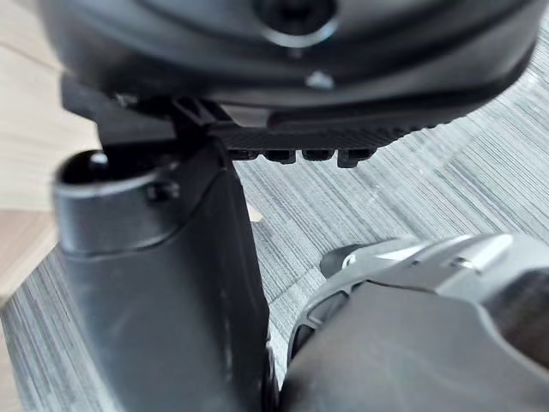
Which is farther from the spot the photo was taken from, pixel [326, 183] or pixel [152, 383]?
pixel [326, 183]
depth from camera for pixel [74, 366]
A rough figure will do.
85 cm
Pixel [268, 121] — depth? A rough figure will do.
6 cm
